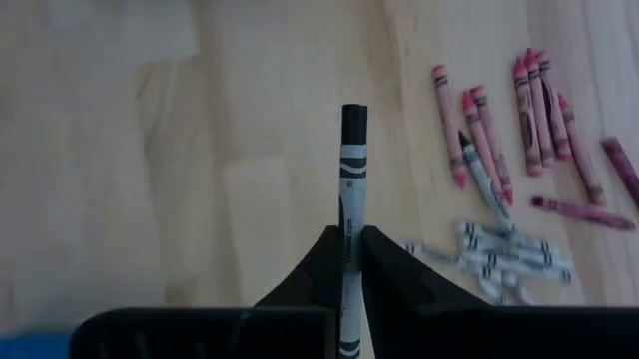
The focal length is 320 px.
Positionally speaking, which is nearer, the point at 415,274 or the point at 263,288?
the point at 415,274

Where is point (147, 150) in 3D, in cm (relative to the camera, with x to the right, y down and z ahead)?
(-11.9, -2.1, 21.8)

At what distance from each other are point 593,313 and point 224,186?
8.33 inches

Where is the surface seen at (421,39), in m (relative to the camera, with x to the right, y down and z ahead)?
(0.074, -0.106, 0.241)

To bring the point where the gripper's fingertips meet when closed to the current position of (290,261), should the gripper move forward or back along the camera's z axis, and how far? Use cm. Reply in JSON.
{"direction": "forward", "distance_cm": 11.6}

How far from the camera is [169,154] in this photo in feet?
0.721

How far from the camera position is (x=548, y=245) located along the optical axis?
0.785 ft

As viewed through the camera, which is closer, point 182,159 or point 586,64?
point 182,159

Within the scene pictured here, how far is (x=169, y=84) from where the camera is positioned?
22.1cm

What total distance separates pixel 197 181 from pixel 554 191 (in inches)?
10.46

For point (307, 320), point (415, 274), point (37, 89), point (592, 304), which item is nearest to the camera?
point (307, 320)

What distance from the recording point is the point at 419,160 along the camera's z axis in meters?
0.237

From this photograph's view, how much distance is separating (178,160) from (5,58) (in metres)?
0.129

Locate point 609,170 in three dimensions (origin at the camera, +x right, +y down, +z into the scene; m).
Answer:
(0.227, -0.009, 0.253)

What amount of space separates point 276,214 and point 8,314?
18.1 centimetres

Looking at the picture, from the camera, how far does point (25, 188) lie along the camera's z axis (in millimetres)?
210

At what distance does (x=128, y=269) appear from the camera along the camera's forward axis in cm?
21.4

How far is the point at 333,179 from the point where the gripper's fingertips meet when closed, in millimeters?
123

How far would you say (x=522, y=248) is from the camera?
0.774 ft

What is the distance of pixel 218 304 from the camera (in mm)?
220

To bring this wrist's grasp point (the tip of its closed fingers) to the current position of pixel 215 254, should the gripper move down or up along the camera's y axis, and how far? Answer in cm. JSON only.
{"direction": "down", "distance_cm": 3.2}

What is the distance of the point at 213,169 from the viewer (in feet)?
0.730

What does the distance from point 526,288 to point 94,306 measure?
0.306 m

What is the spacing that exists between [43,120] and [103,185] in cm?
5.8

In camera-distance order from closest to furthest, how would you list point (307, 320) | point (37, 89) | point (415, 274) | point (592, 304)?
point (307, 320)
point (415, 274)
point (37, 89)
point (592, 304)

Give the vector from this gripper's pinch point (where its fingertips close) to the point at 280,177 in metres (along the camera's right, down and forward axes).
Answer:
(-0.040, -0.022, 0.118)
